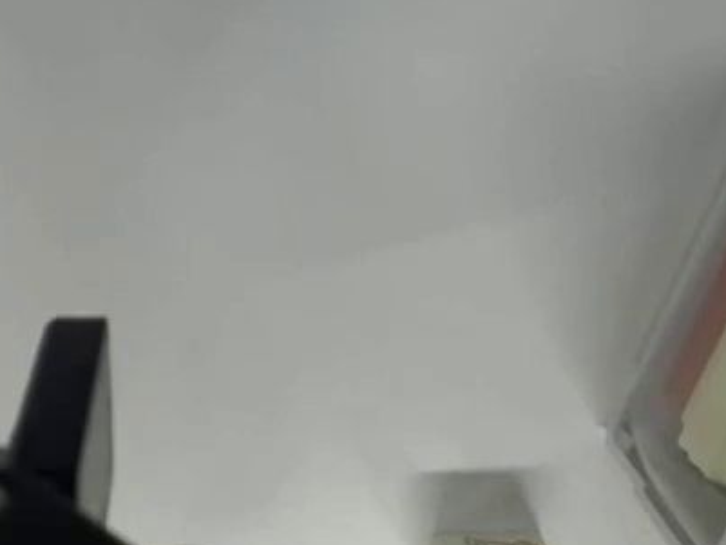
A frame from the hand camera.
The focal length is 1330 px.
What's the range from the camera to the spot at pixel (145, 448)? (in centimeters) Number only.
35.8

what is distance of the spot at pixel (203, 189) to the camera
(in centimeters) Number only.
34.0

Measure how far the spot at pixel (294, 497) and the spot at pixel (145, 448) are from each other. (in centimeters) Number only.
4.3

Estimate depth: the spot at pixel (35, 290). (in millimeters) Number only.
343

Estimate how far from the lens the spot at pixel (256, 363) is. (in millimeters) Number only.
354

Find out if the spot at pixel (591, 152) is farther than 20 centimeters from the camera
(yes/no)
Yes.

